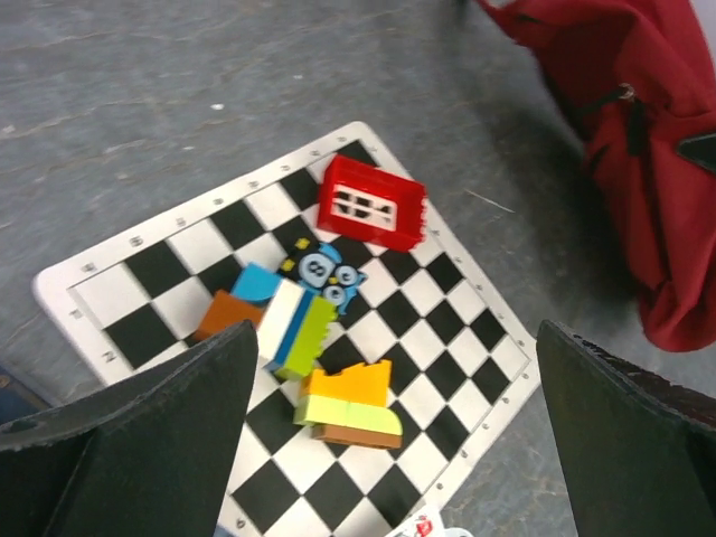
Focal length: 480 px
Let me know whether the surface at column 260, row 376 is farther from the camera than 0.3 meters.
Yes.
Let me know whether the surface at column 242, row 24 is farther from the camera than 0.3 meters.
Yes.
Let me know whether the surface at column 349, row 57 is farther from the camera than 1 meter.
No.
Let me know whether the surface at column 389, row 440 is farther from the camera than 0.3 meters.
Yes.
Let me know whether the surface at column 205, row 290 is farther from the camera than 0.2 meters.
Yes.
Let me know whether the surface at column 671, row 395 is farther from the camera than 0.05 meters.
Yes.
